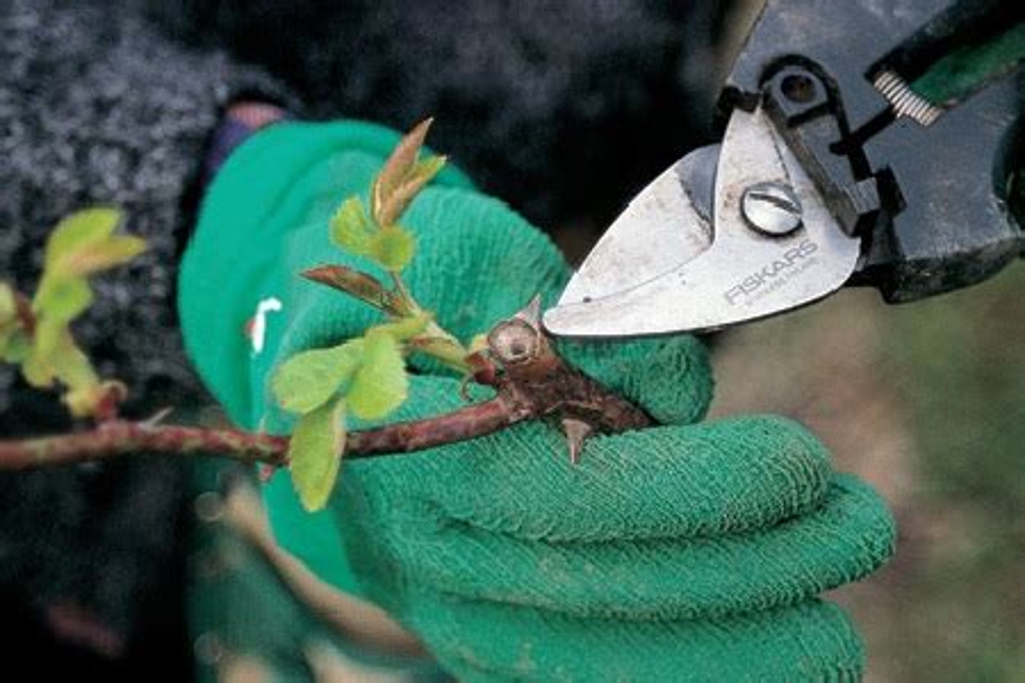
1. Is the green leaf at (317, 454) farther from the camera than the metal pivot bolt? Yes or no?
no
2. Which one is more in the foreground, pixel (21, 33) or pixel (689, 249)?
pixel (689, 249)
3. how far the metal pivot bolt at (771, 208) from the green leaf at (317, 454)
122 mm
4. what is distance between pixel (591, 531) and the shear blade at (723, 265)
60 mm
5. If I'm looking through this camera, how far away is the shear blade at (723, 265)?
471 mm
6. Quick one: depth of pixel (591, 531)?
471 mm
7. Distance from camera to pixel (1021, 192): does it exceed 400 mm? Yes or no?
yes
